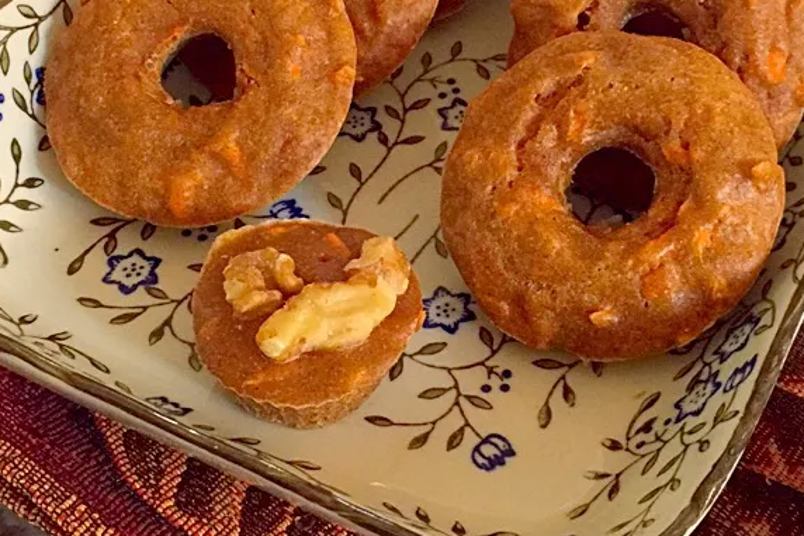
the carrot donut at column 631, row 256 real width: 7.2cm
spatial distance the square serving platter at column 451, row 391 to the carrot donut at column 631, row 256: 4.9cm
